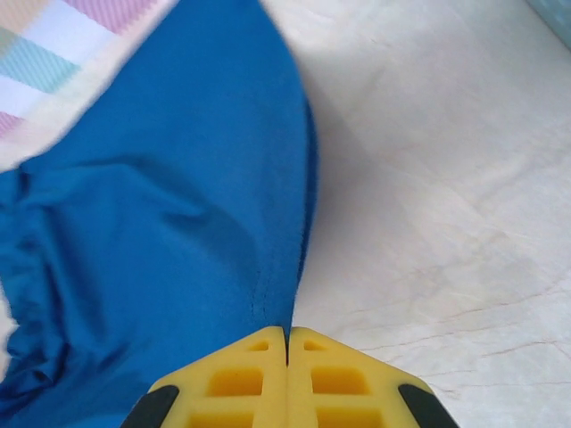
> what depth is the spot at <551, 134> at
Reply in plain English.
0.208 meters.
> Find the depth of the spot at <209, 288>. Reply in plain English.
The depth is 0.309 meters.
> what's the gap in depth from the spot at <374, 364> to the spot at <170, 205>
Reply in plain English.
0.278 meters.
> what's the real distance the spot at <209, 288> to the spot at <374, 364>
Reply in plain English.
Roughly 0.254 meters in a straight line.
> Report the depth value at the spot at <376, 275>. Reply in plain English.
The camera is 0.251 meters from the spot at <376, 275>.
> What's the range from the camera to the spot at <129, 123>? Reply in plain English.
0.413 meters.
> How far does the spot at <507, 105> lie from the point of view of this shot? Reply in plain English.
Roughly 0.222 meters from the viewpoint.
